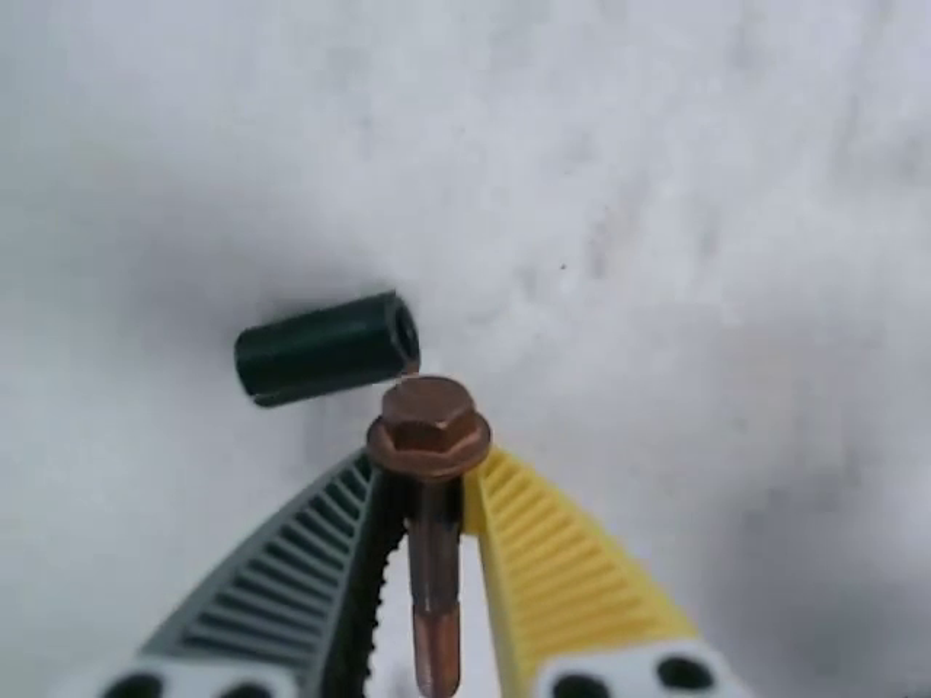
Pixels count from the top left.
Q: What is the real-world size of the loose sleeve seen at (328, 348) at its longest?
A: 3.9 cm
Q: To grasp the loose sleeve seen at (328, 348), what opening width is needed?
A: 1.8 cm
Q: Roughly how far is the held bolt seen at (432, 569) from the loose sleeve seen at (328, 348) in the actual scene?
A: 4.8 cm
